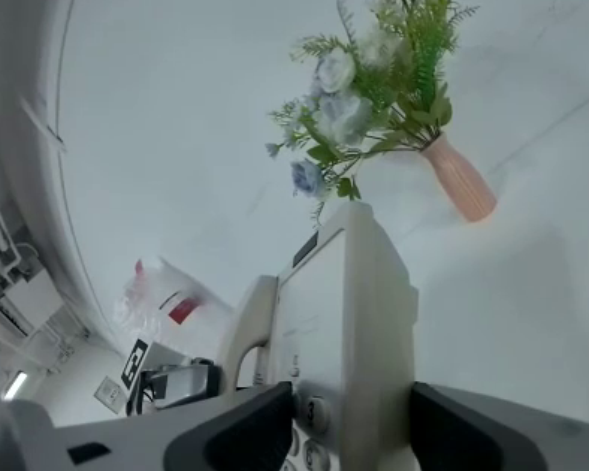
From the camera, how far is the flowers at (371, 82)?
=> 198mm
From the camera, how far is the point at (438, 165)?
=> 259mm
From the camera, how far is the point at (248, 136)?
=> 495mm
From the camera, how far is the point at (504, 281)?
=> 159mm
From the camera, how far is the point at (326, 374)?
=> 75mm
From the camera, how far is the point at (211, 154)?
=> 559mm
